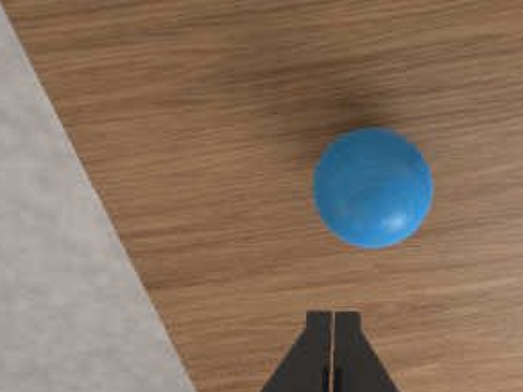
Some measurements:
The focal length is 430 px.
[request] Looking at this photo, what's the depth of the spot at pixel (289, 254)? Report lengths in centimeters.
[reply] 31.5
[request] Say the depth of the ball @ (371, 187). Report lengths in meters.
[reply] 0.205
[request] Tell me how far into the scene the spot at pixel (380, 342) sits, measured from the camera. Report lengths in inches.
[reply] 13.8
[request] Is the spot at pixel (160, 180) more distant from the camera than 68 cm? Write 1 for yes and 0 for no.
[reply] 0
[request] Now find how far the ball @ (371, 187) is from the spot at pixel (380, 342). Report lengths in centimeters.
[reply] 19.6
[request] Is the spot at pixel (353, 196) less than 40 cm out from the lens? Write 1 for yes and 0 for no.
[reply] 1
